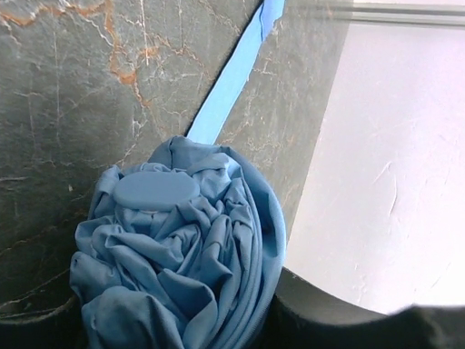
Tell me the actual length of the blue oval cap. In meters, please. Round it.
0.02 m
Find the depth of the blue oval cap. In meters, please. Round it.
0.09 m
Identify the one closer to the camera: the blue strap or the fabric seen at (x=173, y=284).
the fabric
